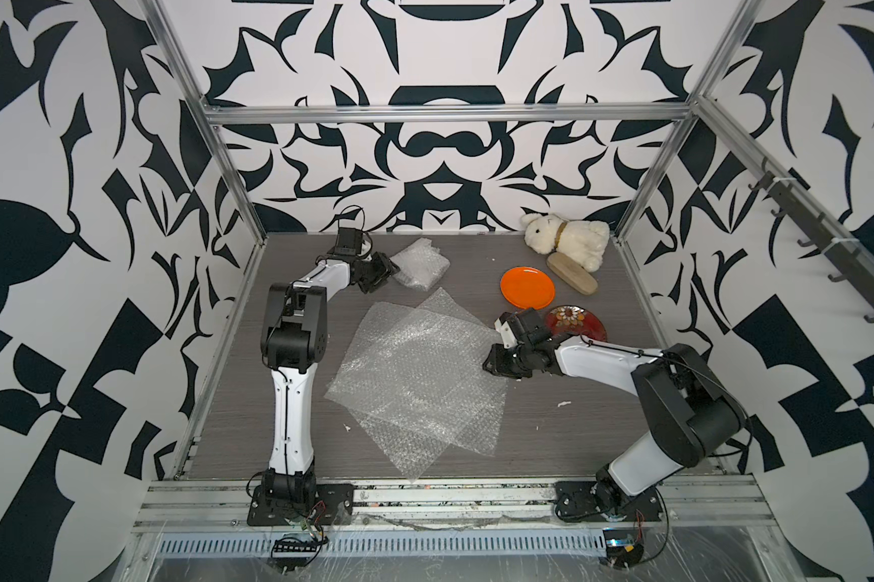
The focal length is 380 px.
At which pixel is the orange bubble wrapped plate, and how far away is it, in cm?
(528, 287), 108.8 cm
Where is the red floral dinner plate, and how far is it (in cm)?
(565, 318), 103.0 cm
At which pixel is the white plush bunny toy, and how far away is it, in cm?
(583, 242), 109.3 cm
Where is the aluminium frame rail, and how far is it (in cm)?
(517, 108), 96.3 cm
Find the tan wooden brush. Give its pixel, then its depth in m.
(573, 274), 1.092 m
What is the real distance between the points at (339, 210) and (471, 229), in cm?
43.2
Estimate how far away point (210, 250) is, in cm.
100.8
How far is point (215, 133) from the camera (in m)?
0.97
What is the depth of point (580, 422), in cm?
87.5
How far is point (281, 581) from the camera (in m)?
0.68
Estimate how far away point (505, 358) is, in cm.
83.6
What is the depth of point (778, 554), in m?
0.71
